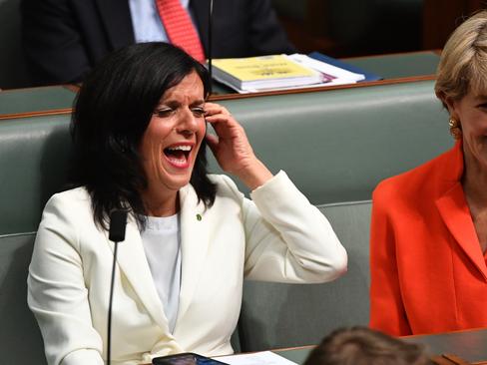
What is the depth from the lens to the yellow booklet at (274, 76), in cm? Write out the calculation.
Edges: (213, 78), (317, 71)
Real span parallel to the image plane ~ 16.5 cm
Apparent span = sqrt((317 - 213)**2 + (78 - 71)**2) = 104 px
Focal length ~ 6720 px
Distance = focal length * real span / apparent span = 6720 * 16.5 / 104 = 1066.2 cm
